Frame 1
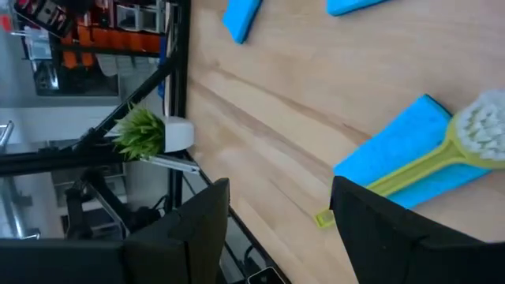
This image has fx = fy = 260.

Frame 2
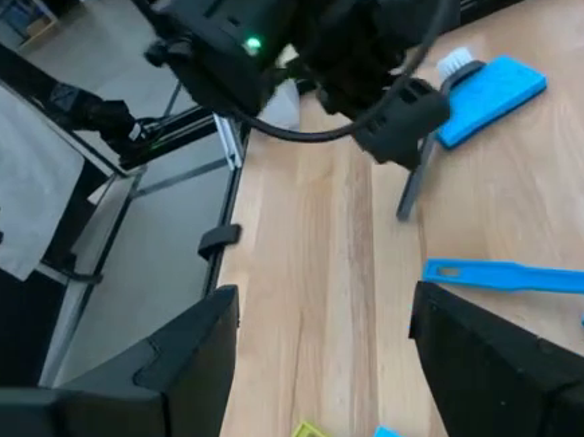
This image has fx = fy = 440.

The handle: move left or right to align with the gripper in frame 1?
left
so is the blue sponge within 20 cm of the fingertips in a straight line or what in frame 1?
Yes.
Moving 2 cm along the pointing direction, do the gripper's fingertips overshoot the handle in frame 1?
No.
